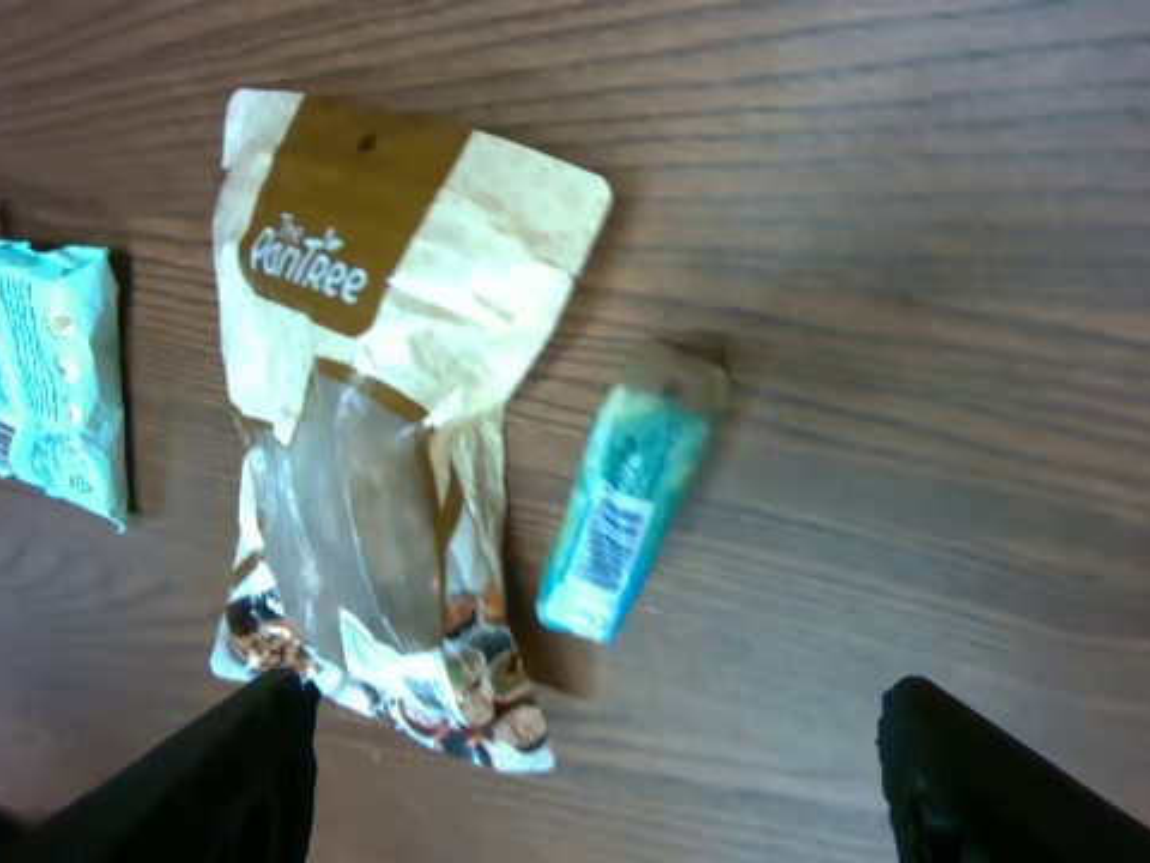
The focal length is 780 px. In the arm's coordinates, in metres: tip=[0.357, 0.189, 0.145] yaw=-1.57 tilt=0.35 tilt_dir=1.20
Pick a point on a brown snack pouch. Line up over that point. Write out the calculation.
Brown snack pouch: pixel (410, 231)
Where the gripper would land: (783, 399)
Error right in the picture ≈ -0.097 m
Error up in the picture ≈ 0.049 m
Picture right, in the arm's axes = (cos(yaw), sin(yaw)) = (cos(-1.57), sin(-1.57)) = (0.001, -1.000)
Picture up, in the arm's axes = (-sin(yaw), cos(yaw)) = (1.000, 0.001)
Move = error right * picture right + error up * picture up = -0.097 * (0.001, -1.000) + 0.049 * (1.000, 0.001) = (0.049, 0.097) m
Goal = tip + move = (0.357, 0.189) + (0.049, 0.097) = (0.406, 0.286) m
Length of the move = sqrt(0.049^2 + 0.097^2) = 0.109 m
Lined up already (within 0.02 m)? 0.109 >= 0.02, so no
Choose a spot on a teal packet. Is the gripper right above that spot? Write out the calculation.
Teal packet: pixel (650, 439)
Where the gripper would land: (783, 399)
Error right in the picture ≈ -0.027 m
Error up in the picture ≈ 0.000 m
Picture right, in the arm's axes = (cos(yaw), sin(yaw)) = (cos(-1.57), sin(-1.57)) = (0.001, -1.000)
Picture up, in the arm's axes = (-sin(yaw), cos(yaw)) = (1.000, 0.001)
Move = error right * picture right + error up * picture up = -0.027 * (0.001, -1.000) + 0.000 * (1.000, 0.001) = (0.000, 0.027) m
Goal = tip + move = (0.357, 0.189) + (0.000, 0.027) = (0.357, 0.216) m
Length of the move = sqrt(0.000^2 + 0.027^2) = 0.027 m
Lined up (within 0.02 m)? 0.027 >= 0.02, so no
